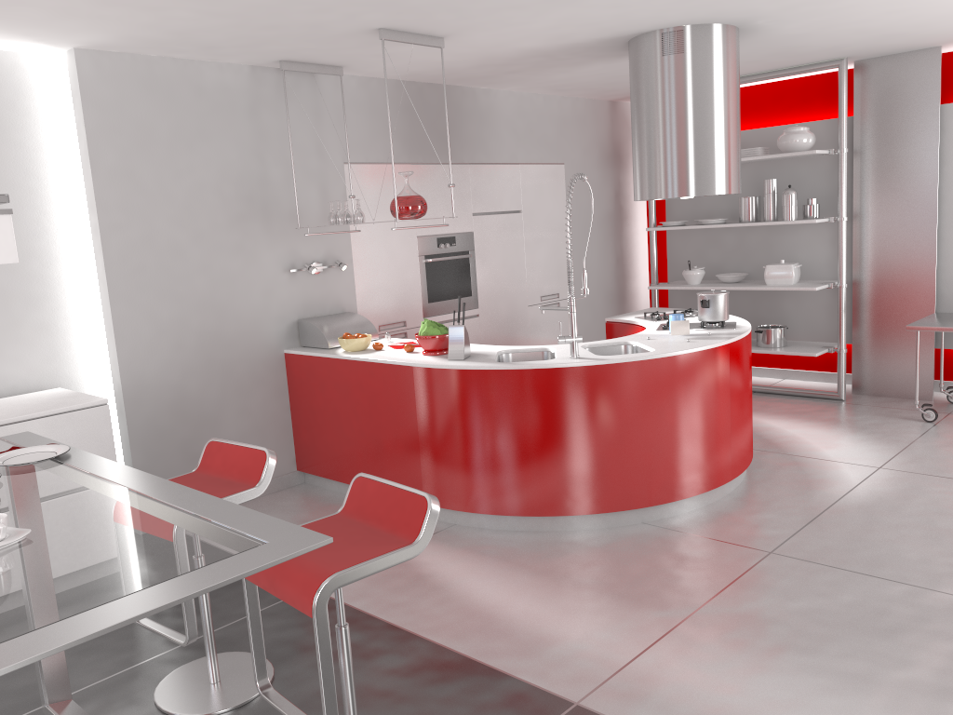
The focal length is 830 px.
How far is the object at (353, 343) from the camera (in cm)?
495.8
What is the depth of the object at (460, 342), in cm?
440.7
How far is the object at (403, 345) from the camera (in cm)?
501.0
